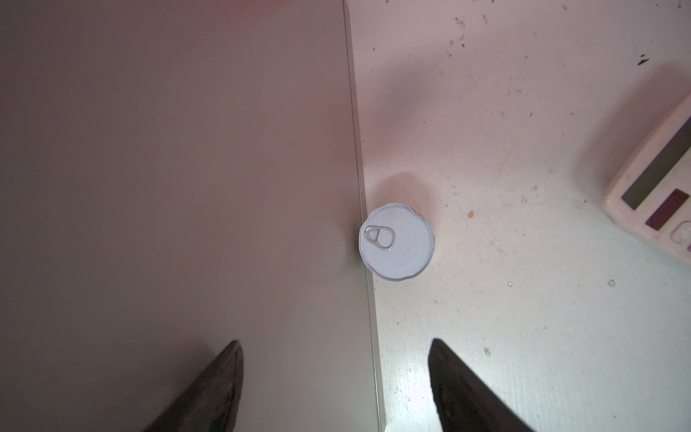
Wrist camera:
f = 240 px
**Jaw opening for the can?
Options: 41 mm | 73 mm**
73 mm

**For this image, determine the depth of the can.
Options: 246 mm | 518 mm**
246 mm

